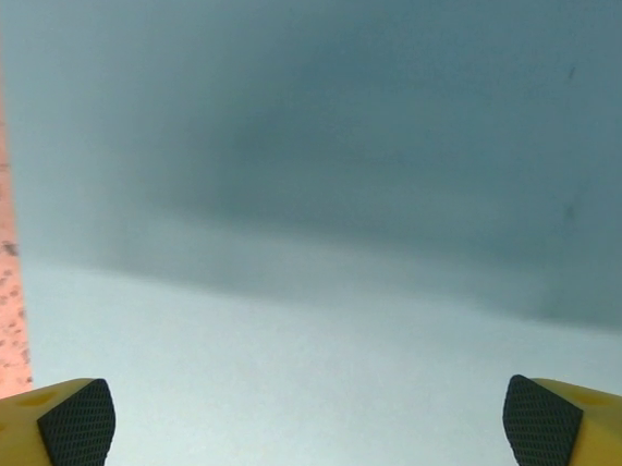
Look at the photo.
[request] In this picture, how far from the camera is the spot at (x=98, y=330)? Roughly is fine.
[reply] 131 millimetres.
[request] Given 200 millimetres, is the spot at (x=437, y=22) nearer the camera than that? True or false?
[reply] True.
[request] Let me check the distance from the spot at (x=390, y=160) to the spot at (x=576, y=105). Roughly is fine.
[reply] 44 millimetres.
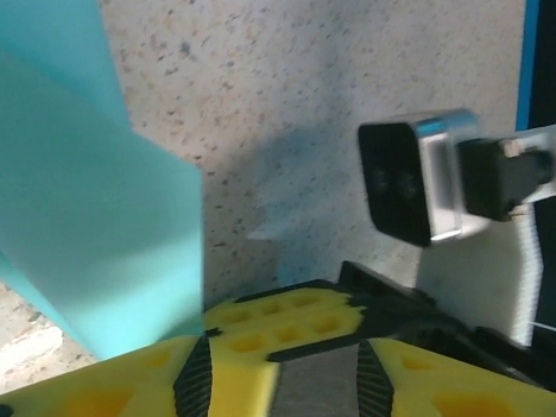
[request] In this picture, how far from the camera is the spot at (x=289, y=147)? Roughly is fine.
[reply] 189 millimetres.
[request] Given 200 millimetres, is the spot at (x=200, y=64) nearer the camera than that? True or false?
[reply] True.
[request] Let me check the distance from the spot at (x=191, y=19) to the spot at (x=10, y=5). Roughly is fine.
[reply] 53 millimetres.
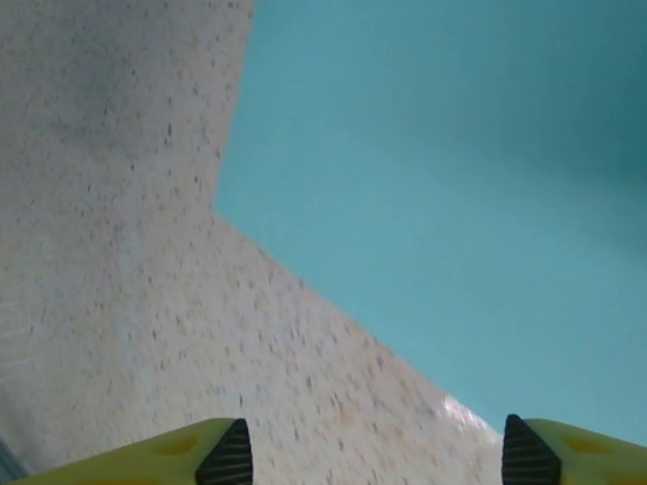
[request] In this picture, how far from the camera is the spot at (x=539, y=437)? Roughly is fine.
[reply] 77 millimetres.
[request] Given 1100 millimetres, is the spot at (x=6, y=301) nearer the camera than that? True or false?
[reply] True.
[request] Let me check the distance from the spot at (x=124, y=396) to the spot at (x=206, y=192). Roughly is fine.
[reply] 152 millimetres.
